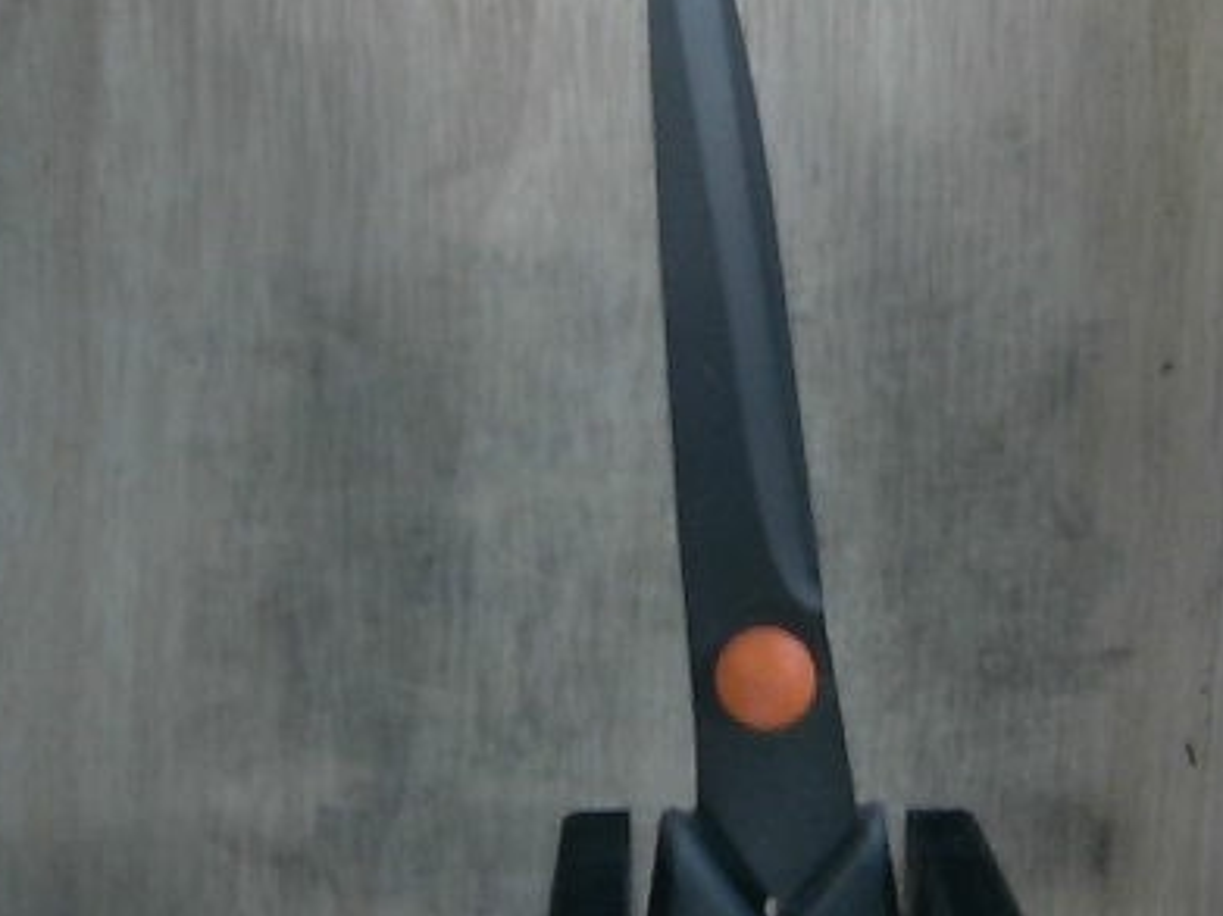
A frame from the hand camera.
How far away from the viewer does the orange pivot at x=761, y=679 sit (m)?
~0.141 m
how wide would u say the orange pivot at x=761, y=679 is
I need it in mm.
~10 mm
